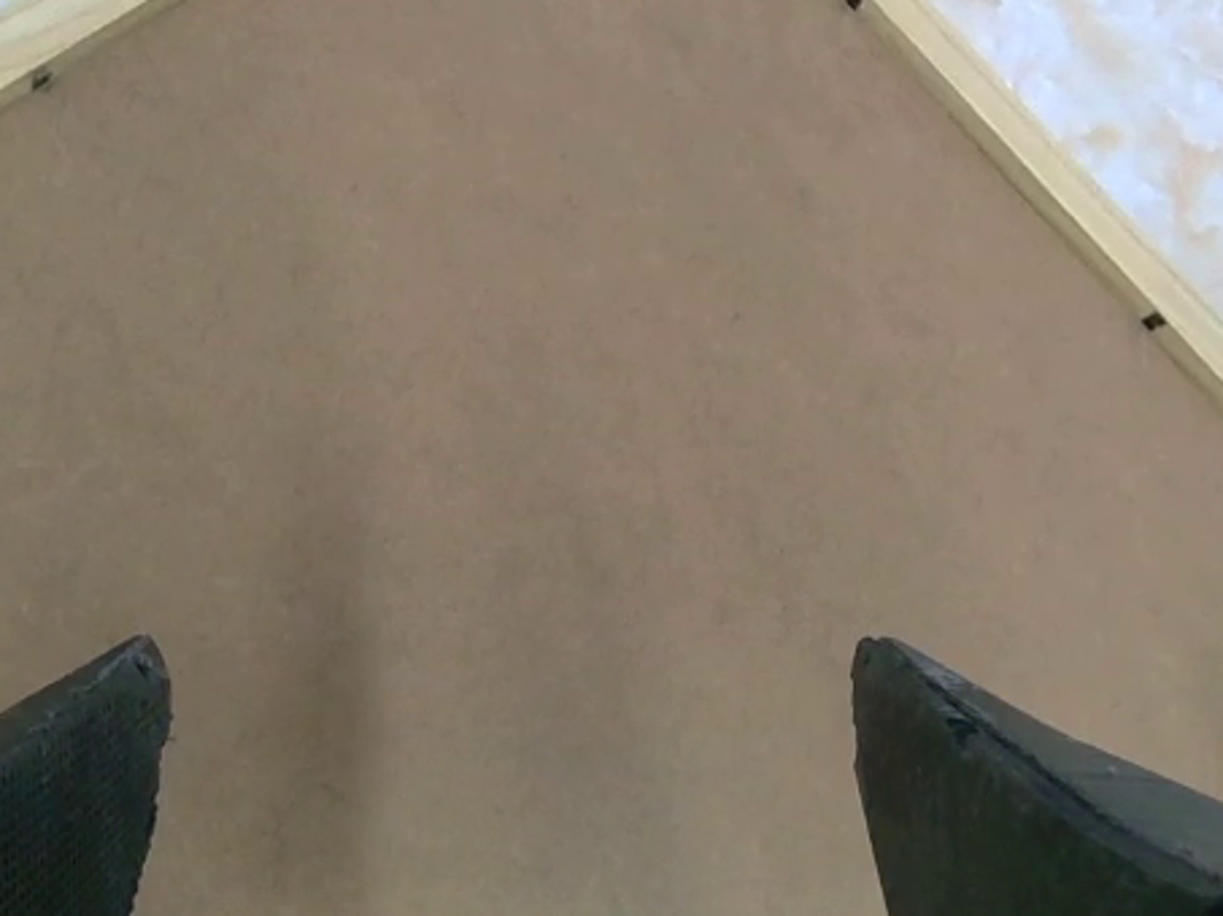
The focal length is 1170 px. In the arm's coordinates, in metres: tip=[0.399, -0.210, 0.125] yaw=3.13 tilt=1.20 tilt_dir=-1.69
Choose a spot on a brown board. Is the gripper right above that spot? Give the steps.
Brown board: at (479, 349)
Spot straight below the gripper: (374, 759)
Error right in the image ≈ 0.020 m
Error up in the image ≈ 0.095 m
Image right, in the arm's axes = (cos(yaw), sin(yaw)) = (cos(3.13), sin(3.13)) = (-1.000, 0.012)
Image up, in the arm's axes = (-sin(yaw), cos(yaw)) = (-0.012, -1.000)
Move = error right × image right + error up × image up = 0.020 × (-1.000, 0.012) + 0.095 × (-0.012, -1.000) = (-0.021, -0.095) m
Target = tip + move = (0.399, -0.210) + (-0.021, -0.095) = (0.378, -0.305) m
Length of the move = √((-0.021)² + (-0.095)²) = 0.097 m
Lined up (within 0.02 m)? 0.097 ≥ 0.02, so no
